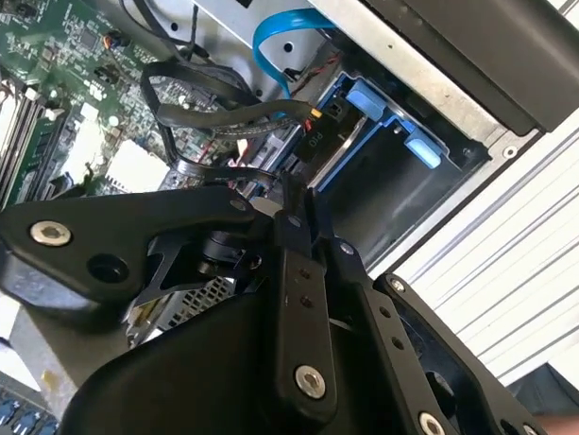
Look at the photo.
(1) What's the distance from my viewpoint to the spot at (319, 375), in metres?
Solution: 0.068 metres
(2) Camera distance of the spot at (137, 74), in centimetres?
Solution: 29.3 centimetres
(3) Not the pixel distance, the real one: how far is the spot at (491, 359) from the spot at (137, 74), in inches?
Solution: 17.6 inches
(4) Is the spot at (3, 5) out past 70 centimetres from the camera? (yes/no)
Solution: no
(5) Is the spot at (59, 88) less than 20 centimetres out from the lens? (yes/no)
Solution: no
